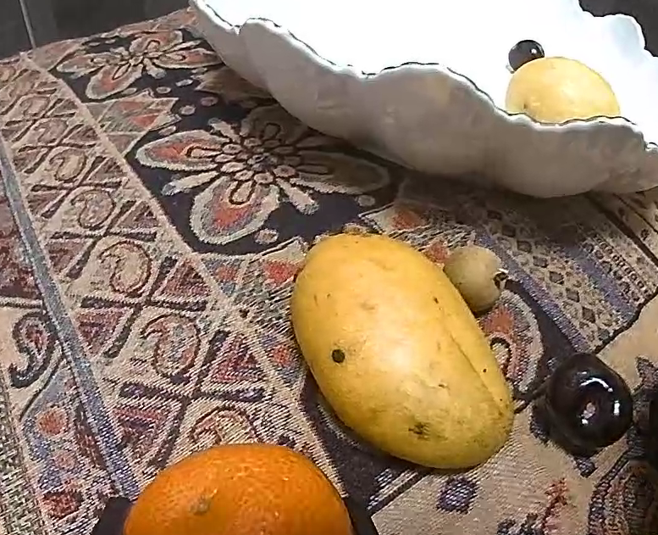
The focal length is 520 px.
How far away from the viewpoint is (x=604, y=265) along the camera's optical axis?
0.205 m

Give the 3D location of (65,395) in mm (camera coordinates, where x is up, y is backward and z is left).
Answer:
(-36, -136, 77)

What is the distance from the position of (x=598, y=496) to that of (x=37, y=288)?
199 mm

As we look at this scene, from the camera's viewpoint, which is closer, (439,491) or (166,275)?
(439,491)

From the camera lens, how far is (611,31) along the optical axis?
0.297m

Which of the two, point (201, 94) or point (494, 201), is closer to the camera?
point (494, 201)

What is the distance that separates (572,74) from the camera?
8.30 inches

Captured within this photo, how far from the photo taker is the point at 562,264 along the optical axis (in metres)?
0.203

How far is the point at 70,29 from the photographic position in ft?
1.340

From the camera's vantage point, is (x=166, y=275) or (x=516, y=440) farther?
(x=166, y=275)

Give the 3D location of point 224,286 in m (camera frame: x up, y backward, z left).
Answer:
(-0.006, -0.174, 0.035)

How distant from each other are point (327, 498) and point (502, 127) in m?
0.129

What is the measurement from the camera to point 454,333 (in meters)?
0.132

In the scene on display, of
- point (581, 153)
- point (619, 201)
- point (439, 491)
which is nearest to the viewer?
point (439, 491)

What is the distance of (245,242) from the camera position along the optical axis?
0.191 m

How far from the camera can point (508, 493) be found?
0.130m

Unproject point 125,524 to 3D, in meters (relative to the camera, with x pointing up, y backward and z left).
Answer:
(-0.049, -0.087, 0.039)

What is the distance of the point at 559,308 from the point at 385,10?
0.832 ft

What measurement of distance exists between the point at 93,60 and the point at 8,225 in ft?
0.564

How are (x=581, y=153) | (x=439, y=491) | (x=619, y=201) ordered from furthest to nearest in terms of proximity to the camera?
(x=619, y=201) > (x=581, y=153) > (x=439, y=491)

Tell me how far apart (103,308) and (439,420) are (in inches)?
4.46

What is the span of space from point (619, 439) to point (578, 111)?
138 mm

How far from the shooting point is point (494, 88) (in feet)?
0.994
